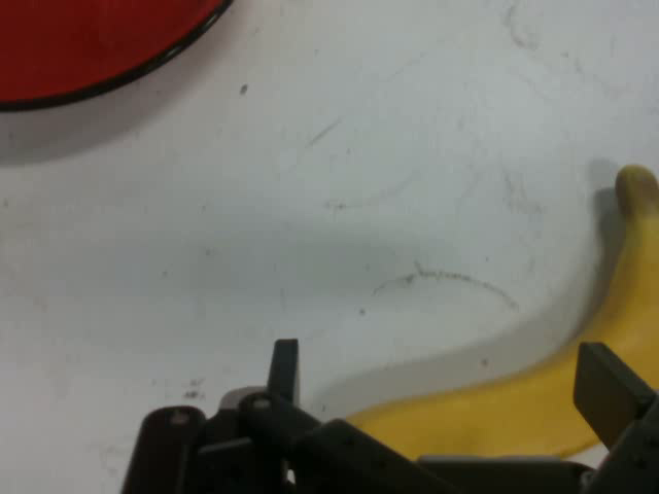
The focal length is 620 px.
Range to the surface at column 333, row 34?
31.3 centimeters, roughly.
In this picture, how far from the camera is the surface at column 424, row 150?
Depth: 30.5 centimeters.
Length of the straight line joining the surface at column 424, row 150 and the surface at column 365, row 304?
8.1 centimeters
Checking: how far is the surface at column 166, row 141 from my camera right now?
I'd say 30.2 centimeters.
